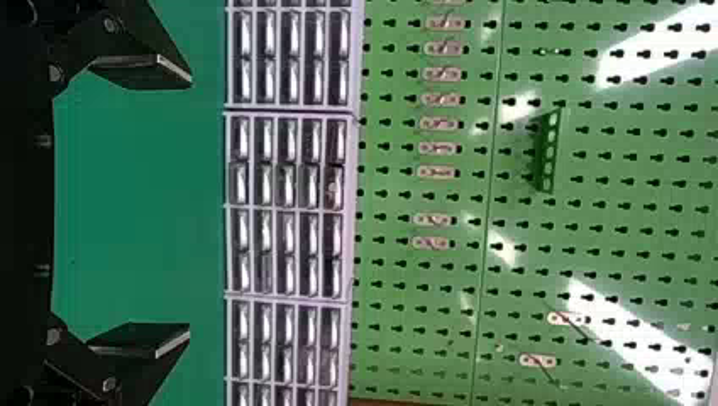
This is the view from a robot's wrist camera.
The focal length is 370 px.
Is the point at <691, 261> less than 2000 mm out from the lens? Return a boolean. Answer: true
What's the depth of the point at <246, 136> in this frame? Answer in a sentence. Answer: It's roughly 630 mm from the lens.
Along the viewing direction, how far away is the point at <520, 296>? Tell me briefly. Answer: Estimated at 778 mm.
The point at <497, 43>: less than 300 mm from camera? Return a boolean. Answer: false
